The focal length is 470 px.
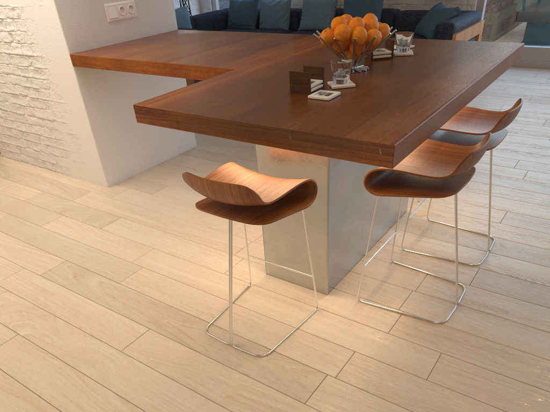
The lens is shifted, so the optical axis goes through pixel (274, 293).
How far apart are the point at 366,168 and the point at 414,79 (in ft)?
1.42

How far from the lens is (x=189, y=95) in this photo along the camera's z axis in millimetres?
1964

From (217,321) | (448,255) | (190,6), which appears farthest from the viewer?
(190,6)

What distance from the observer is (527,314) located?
211cm

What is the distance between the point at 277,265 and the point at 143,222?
1264mm

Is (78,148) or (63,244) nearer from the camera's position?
(63,244)

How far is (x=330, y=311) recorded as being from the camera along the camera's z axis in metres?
2.21

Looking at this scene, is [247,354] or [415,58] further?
[415,58]

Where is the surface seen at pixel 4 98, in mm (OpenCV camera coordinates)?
(-2159, -1554, 3731)

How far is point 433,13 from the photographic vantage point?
5.42m

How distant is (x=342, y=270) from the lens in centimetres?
239

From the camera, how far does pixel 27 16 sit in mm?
3042

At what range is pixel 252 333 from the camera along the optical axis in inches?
83.4

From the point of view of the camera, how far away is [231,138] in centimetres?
170

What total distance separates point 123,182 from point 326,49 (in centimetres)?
184

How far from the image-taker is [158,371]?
1.96m

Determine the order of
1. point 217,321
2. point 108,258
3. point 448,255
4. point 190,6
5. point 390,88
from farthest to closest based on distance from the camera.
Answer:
point 190,6, point 108,258, point 448,255, point 217,321, point 390,88

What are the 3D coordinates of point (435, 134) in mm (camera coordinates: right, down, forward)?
(806, -796, 2353)

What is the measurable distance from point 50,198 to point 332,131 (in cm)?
269

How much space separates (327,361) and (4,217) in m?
2.59

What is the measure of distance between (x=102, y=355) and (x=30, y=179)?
2.41 meters

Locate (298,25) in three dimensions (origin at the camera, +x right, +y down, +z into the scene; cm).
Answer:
(33, -383, 669)

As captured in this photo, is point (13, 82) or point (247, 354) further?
point (13, 82)
